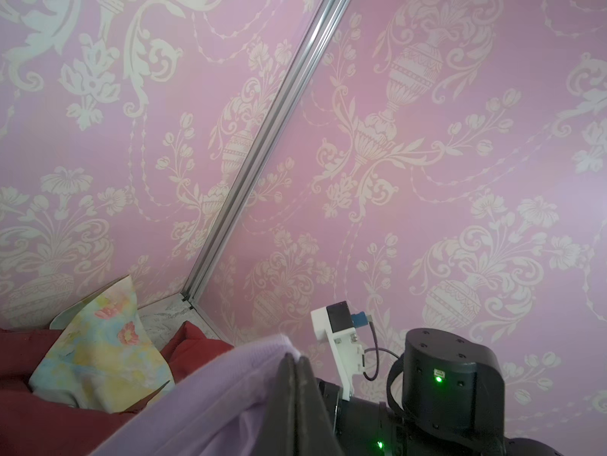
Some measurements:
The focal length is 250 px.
1. How much farther into the scene does point x=317, y=140 lie than point x=213, y=121?
9.4 cm
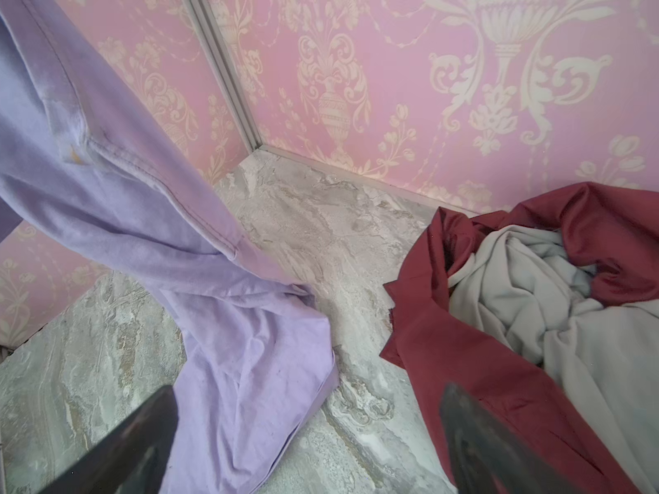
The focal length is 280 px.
2. How much farther into the scene does point x=212, y=130 lie than point x=627, y=95?
41.0 cm
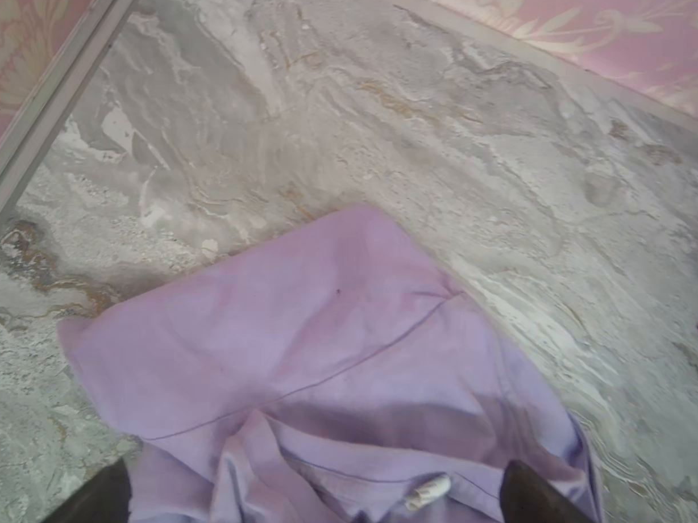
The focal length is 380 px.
3. How much farther into the scene does point x=293, y=15 lie than point x=285, y=485?
13.0 cm
